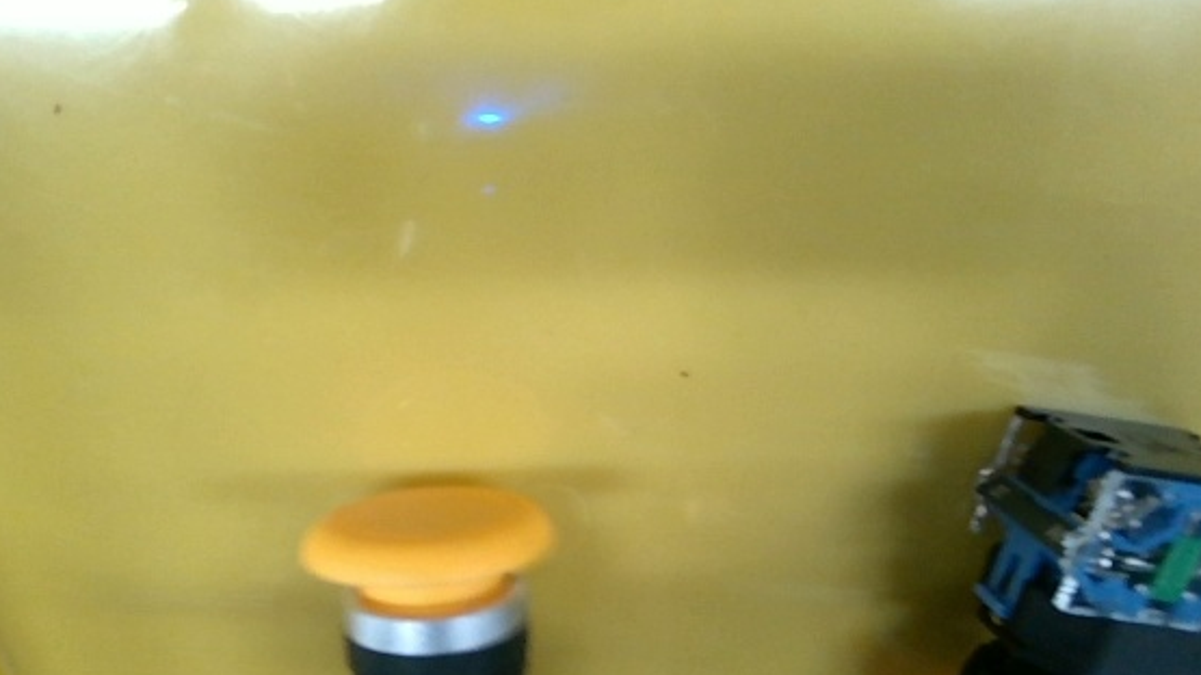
Input: What's the camera's distance to the orange-yellow-capped push-button seen at (420, 550)?
Options: 5 in | 8 in
Output: 5 in
